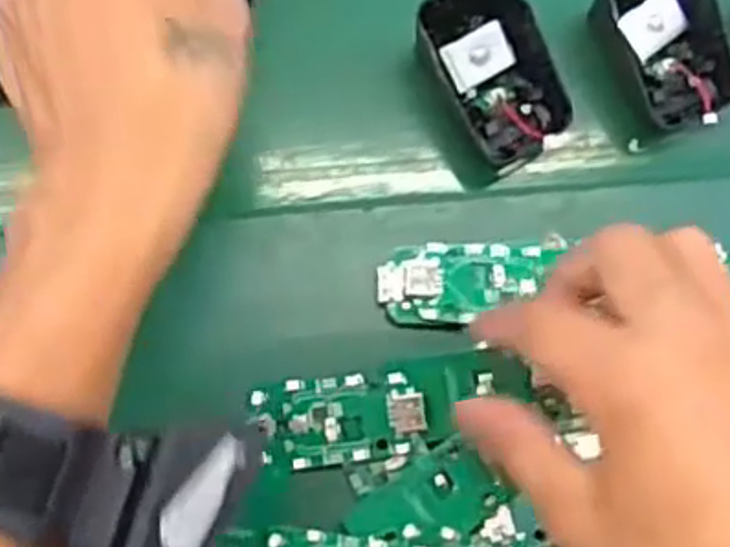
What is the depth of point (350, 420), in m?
0.38
